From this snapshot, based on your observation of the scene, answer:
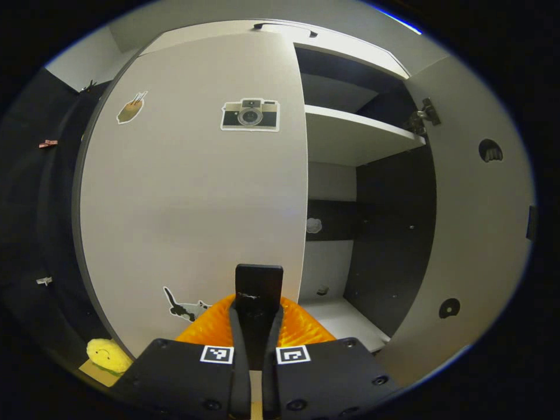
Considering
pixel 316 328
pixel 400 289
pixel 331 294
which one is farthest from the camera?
pixel 331 294

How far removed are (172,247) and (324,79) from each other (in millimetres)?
432

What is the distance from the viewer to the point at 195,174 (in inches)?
5.64

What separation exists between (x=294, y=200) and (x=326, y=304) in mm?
495

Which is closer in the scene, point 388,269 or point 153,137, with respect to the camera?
point 153,137

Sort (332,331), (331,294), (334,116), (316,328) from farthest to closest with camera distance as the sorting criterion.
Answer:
1. (331,294)
2. (332,331)
3. (334,116)
4. (316,328)

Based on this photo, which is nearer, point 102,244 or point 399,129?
point 102,244

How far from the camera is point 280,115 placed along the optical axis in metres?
0.155

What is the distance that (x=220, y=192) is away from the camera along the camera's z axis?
0.147m

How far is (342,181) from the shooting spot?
490 millimetres

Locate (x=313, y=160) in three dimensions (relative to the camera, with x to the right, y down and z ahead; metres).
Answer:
(0.088, -0.141, 0.456)

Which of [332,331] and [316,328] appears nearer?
[316,328]

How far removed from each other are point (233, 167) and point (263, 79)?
0.392 ft

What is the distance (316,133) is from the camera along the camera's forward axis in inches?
11.03

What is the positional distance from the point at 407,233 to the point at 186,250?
1.169ft

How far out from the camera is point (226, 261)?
14.8cm

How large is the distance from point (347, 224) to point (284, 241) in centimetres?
40.0

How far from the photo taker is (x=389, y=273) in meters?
0.331

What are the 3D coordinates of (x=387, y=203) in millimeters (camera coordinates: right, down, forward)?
(237, -17, 364)

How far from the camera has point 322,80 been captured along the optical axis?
0.302 m

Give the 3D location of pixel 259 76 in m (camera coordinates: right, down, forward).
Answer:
(-0.014, -0.164, 0.152)

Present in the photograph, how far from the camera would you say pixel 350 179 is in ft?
1.621

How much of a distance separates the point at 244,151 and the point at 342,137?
212 mm
